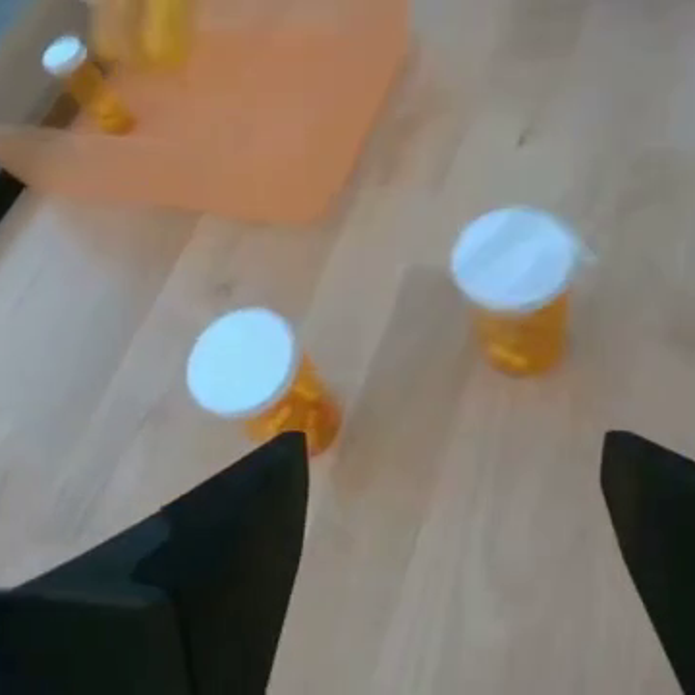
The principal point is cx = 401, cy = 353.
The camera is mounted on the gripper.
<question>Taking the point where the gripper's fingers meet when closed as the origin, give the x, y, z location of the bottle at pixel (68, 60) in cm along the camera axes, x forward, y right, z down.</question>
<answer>(26.9, -21.4, -19.8)</answer>
